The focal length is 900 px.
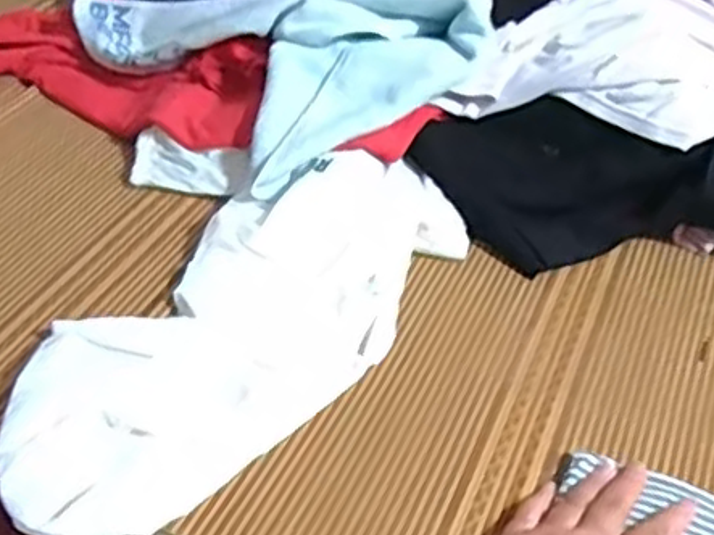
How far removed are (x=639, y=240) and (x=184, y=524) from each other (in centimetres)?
44.3

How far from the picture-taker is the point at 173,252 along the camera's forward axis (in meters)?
0.72

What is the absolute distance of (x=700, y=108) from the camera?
0.74m

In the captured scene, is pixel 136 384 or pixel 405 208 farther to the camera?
pixel 405 208

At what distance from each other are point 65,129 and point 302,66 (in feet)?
0.76

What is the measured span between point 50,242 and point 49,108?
0.19 metres

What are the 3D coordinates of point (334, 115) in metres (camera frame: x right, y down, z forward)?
(-0.019, -0.129, 0.772)

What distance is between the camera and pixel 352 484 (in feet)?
1.86

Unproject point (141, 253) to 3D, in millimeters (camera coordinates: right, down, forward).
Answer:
(-172, -10, 724)

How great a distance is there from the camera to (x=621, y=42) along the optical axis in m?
0.78

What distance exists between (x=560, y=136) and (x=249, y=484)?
0.41 m

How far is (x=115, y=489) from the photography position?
53.5 cm

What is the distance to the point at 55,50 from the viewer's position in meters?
0.91

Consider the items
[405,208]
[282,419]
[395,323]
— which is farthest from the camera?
[405,208]

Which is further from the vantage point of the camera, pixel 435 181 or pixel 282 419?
pixel 435 181

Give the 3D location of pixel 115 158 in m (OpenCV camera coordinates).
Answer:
(-0.215, -0.096, 0.815)

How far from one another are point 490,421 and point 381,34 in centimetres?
38.2

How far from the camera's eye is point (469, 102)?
814 mm

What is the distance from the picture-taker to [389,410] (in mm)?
614

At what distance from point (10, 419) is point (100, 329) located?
0.318 ft

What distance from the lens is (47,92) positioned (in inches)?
34.58

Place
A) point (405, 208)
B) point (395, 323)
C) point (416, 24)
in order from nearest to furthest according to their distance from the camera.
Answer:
point (395, 323) < point (405, 208) < point (416, 24)

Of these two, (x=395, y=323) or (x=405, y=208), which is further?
(x=405, y=208)
